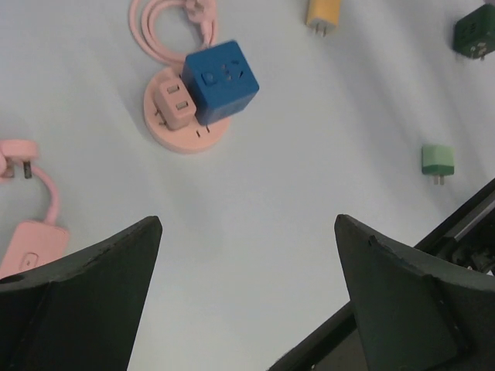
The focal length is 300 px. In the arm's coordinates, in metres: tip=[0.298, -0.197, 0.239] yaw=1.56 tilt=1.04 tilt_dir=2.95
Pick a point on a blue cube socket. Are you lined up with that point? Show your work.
Blue cube socket: at (220, 83)
Going straight down, the gripper lands at: (193, 227)
Offset right in the image ~ 0.014 m
Offset up in the image ~ 0.138 m
Image right, in the arm's axes = (cos(yaw), sin(yaw)) = (cos(1.56), sin(1.56)) = (0.011, 1.000)
Image up, in the arm's axes = (-sin(yaw), cos(yaw)) = (-1.000, 0.011)
Move = offset right * image right + offset up * image up = 0.014 * (0.011, 1.000) + 0.138 * (-1.000, 0.011) = (-0.138, 0.016) m
Target = tip + move = (0.298, -0.197) + (-0.138, 0.016) = (0.160, -0.181) m
Length of the move = sqrt((-0.138)**2 + 0.016**2) = 0.139 m
Lined up (within 0.02 m)? 0.139 >= 0.02, so no
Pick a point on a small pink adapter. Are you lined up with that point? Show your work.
Small pink adapter: at (39, 243)
Going straight down, the gripper lands at: (193, 227)
Offset right in the image ~ -0.150 m
Offset up in the image ~ -0.016 m
Image right, in the arm's axes = (cos(yaw), sin(yaw)) = (cos(1.56), sin(1.56)) = (0.011, 1.000)
Image up, in the arm's axes = (-sin(yaw), cos(yaw)) = (-1.000, 0.011)
Move = offset right * image right + offset up * image up = -0.150 * (0.011, 1.000) + (-0.016) * (-1.000, 0.011) = (0.014, -0.150) m
Target = tip + move = (0.298, -0.197) + (0.014, -0.150) = (0.312, -0.347) m
Length of the move = sqrt(0.014**2 + (-0.150)**2) = 0.151 m
Lined up (within 0.02 m)? 0.151 >= 0.02, so no
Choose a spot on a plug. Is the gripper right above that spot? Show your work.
Plug: at (323, 11)
Going straight down, the gripper lands at: (193, 227)
Offset right in the image ~ 0.170 m
Offset up in the image ~ 0.295 m
Image right, in the arm's axes = (cos(yaw), sin(yaw)) = (cos(1.56), sin(1.56)) = (0.011, 1.000)
Image up, in the arm's axes = (-sin(yaw), cos(yaw)) = (-1.000, 0.011)
Move = offset right * image right + offset up * image up = 0.170 * (0.011, 1.000) + 0.295 * (-1.000, 0.011) = (-0.293, 0.173) m
Target = tip + move = (0.298, -0.197) + (-0.293, 0.173) = (0.005, -0.024) m
Length of the move = sqrt((-0.293)**2 + 0.173**2) = 0.340 m
Lined up (within 0.02 m)? 0.340 >= 0.02, so no
